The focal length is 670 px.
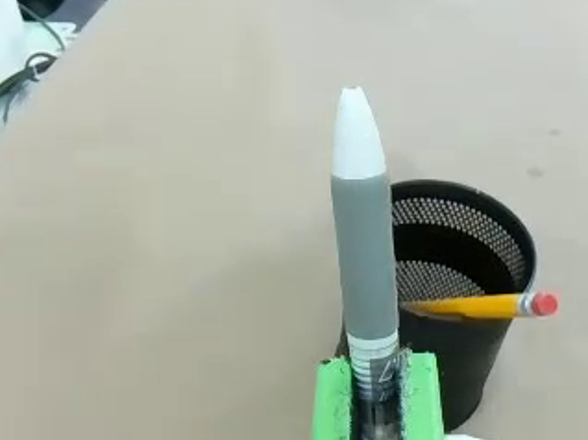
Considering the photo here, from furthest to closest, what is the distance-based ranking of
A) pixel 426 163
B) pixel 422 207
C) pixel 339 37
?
pixel 339 37
pixel 426 163
pixel 422 207

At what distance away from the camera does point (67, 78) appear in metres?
0.536

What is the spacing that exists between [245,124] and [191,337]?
0.622 feet

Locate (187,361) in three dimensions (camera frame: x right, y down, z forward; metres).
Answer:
(-0.057, 0.074, 0.346)

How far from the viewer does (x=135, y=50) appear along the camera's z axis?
0.565 m

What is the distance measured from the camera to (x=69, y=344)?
1.148 feet

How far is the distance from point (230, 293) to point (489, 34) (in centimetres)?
38.4

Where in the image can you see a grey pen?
(367, 239)

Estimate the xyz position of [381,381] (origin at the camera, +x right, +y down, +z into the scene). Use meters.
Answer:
(0.017, 0.032, 0.130)

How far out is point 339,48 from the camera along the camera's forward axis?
573mm

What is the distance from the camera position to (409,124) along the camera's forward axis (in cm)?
49.5

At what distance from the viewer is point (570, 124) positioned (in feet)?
1.663

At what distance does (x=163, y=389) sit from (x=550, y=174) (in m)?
0.306

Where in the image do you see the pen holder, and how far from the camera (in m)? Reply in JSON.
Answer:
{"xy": [459, 365], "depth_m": 0.272}

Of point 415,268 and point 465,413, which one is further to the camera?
point 415,268

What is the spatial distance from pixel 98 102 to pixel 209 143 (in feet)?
0.356

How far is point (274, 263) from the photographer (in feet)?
1.295

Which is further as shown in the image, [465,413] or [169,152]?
[169,152]

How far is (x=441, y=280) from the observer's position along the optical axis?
0.335 m
